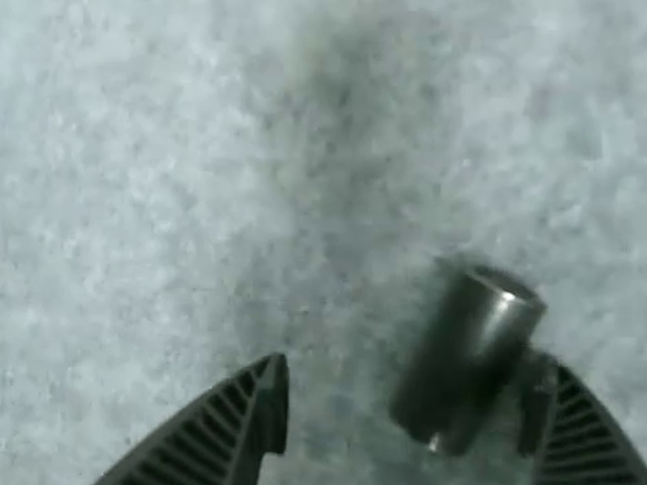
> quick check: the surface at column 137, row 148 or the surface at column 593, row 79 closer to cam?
Between the surface at column 137, row 148 and the surface at column 593, row 79, the one that comes first in depth is the surface at column 593, row 79.
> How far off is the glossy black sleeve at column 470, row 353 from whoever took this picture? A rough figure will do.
The camera's distance to the glossy black sleeve at column 470, row 353 comes out to 0.11 m.
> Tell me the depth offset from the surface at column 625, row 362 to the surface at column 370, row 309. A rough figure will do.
Behind the surface at column 625, row 362, at a greater camera distance, sits the surface at column 370, row 309, by 0.03 m.
